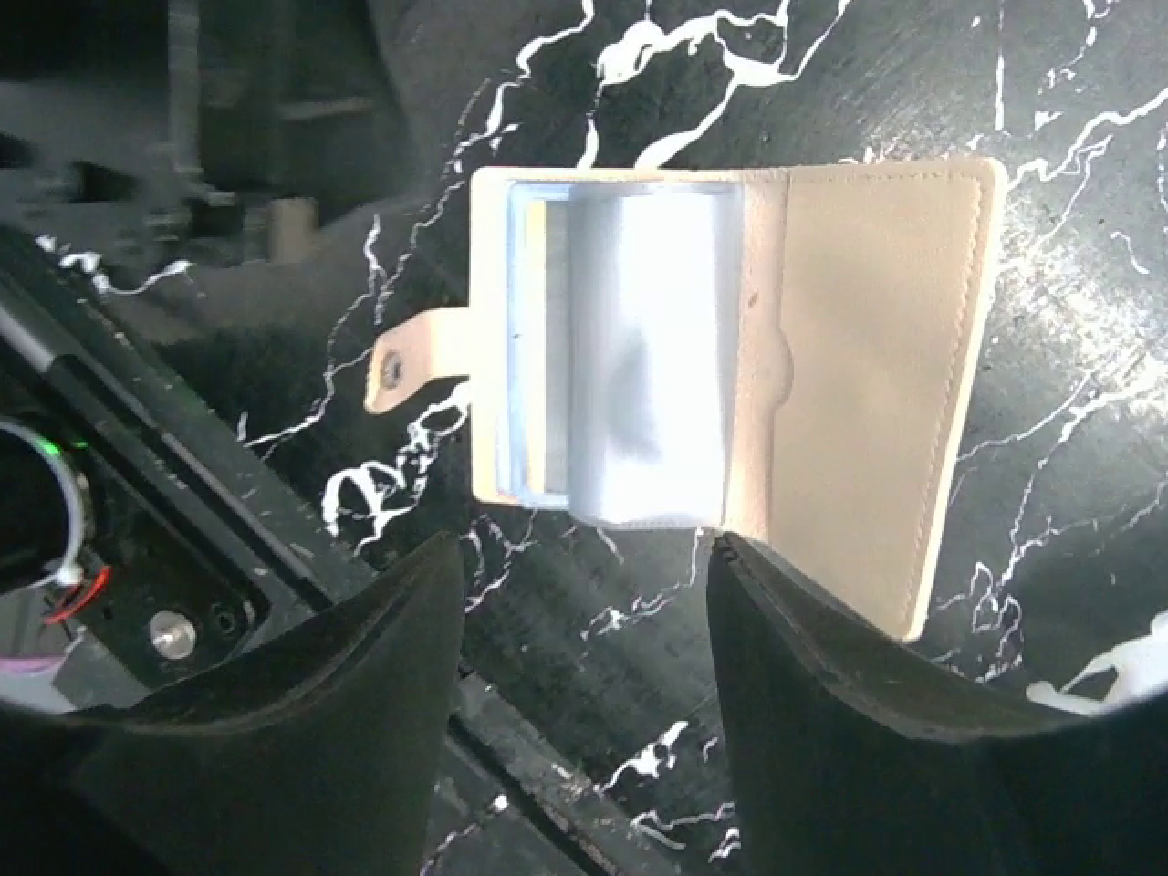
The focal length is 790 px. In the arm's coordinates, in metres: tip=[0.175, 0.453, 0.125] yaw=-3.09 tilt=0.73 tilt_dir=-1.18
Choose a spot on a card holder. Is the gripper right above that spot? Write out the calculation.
Card holder: at (712, 338)
Spot straight below the gripper: (671, 453)
Gap right in the picture ~ 0.011 m
Gap up in the picture ~ 0.034 m
Picture right, in the arm's axes = (cos(yaw), sin(yaw)) = (cos(-3.09), sin(-3.09)) = (-0.999, -0.052)
Picture up, in the arm's axes = (-sin(yaw), cos(yaw)) = (0.052, -0.999)
Move = gap right * picture right + gap up * picture up = 0.011 * (-0.999, -0.052) + 0.034 * (0.052, -0.999) = (-0.009, -0.035) m
New position = tip + move = (0.175, 0.453) + (-0.009, -0.035) = (0.166, 0.418) m
Distance to move = sqrt((-0.009)**2 + (-0.035)**2) = 0.036 m
Lined up (within 0.02 m)? 0.036 >= 0.02, so no
